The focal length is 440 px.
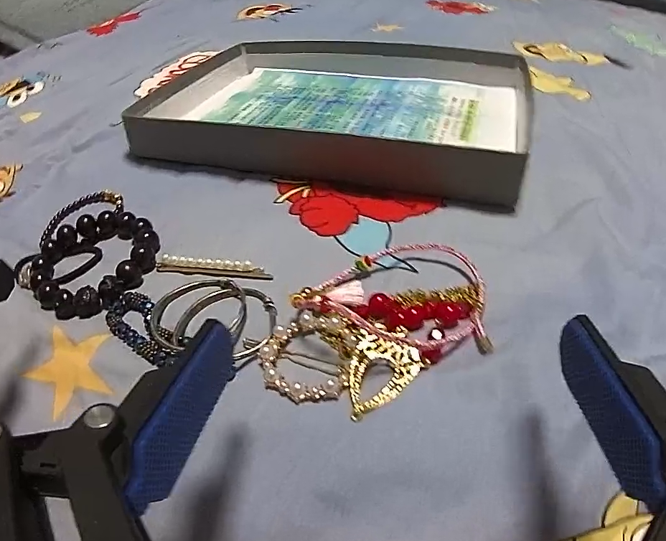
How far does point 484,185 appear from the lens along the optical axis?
9.06 inches

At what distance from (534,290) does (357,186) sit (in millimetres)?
125

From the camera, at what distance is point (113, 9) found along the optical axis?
2.370 feet

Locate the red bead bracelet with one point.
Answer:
(420, 311)

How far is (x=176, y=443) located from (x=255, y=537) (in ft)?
0.212

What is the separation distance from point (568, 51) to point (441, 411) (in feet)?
1.713

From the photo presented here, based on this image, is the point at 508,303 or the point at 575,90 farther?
the point at 575,90

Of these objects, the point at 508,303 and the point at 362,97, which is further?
the point at 362,97

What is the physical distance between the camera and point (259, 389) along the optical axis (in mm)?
165

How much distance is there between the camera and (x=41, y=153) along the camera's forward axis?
0.341m

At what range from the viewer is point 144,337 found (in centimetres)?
18.6

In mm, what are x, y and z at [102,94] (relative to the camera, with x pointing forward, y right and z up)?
(428, -271, 187)

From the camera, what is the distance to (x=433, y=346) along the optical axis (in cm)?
16.2

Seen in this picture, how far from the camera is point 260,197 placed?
26.4 cm

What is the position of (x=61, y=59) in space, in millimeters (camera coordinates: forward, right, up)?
(532, -435, 299)

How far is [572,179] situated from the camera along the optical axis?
251 mm

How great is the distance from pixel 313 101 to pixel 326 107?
0.020 meters

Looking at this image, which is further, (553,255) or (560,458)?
(553,255)
